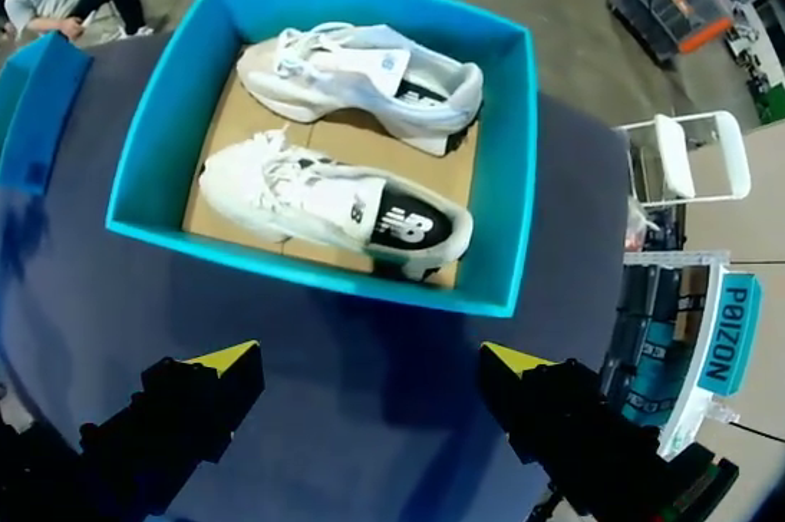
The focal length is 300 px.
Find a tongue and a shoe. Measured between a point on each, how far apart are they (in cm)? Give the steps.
Tongue: pixel (343, 201), depth: about 24.6 cm
Shoe: pixel (315, 72), depth: about 26.1 cm
Offset in the image plane: about 13.7 cm
Depth offset = 26.1 - 24.6 = 1.5 cm
Straight-line distance = sqrt(offset in the image plane^2 + depth offset^2) = sqrt(13.7^2 + 1.5^2) = 13.8 cm
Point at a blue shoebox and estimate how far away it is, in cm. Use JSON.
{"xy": [234, 13], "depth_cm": 27.8}
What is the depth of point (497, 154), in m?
0.30
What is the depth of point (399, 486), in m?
0.34
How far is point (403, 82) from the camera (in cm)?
32.0
